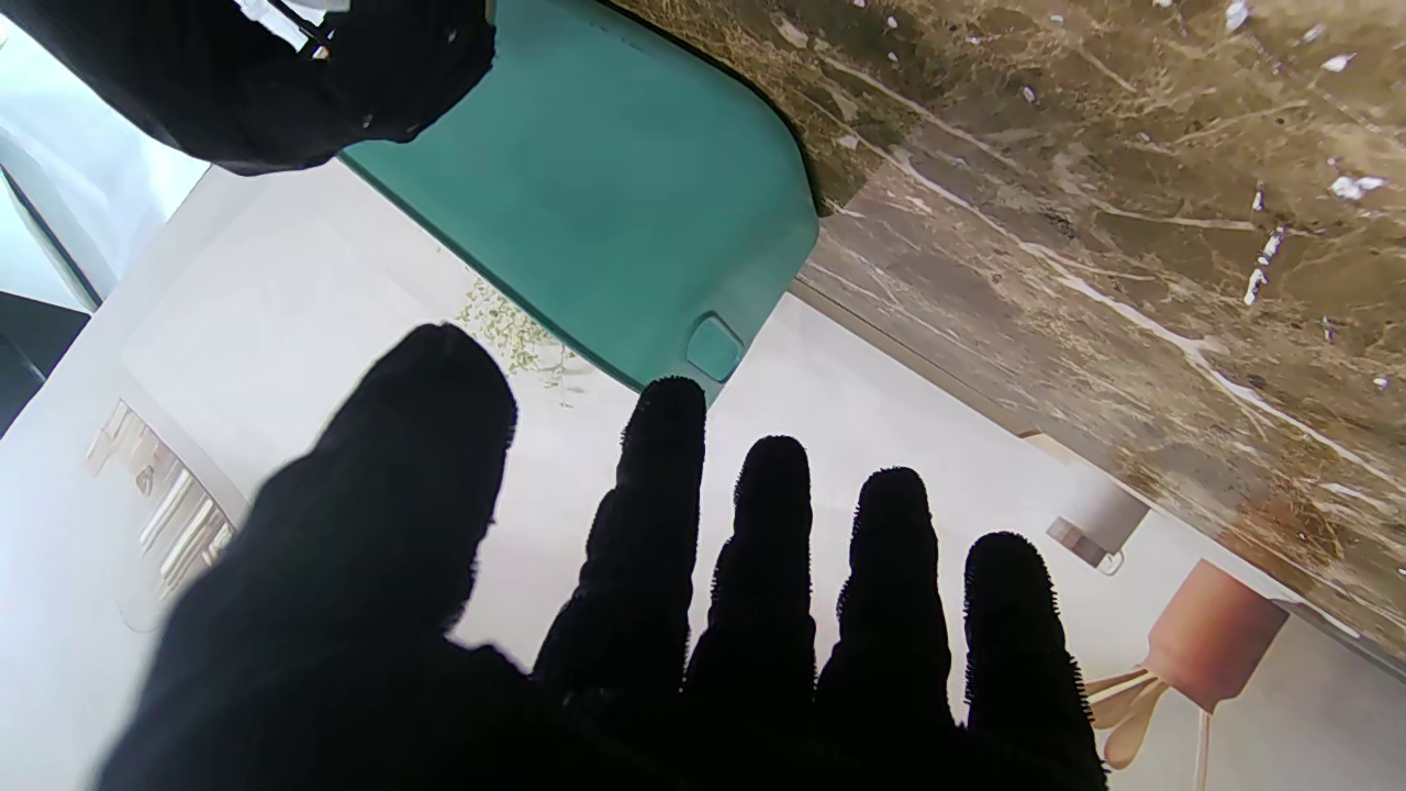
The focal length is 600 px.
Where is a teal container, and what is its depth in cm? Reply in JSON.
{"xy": [602, 179], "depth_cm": 27.5}
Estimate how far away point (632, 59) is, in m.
0.286
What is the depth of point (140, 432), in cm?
81.9
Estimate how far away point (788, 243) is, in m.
0.346
